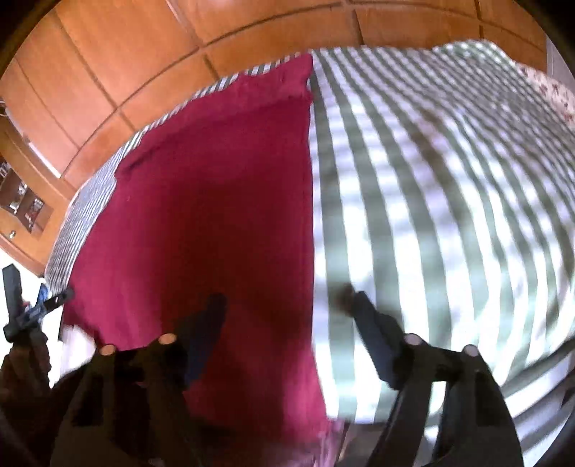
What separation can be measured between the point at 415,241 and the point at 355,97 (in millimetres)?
206

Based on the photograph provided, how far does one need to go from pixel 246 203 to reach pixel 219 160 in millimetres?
82

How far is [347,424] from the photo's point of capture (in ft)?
0.303

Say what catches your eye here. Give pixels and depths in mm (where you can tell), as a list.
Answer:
- floral fabric (553,89)
- checked cloth (431,215): 111 mm

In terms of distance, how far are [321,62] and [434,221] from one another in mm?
381

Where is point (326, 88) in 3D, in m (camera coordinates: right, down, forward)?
(0.056, -0.210, 0.247)

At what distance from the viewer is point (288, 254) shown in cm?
13.8

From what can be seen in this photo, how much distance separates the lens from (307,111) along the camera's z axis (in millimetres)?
217

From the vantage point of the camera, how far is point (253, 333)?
0.124 metres

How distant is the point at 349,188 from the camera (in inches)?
5.71

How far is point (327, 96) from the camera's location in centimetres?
23.2

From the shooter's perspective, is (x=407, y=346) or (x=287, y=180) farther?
(x=287, y=180)

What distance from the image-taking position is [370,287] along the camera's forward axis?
0.358ft

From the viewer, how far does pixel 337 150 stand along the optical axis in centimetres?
16.9

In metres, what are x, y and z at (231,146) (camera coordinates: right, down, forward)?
(-0.058, -0.103, 0.220)

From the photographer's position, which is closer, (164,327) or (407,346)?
(407,346)

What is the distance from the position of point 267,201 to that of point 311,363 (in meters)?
0.116
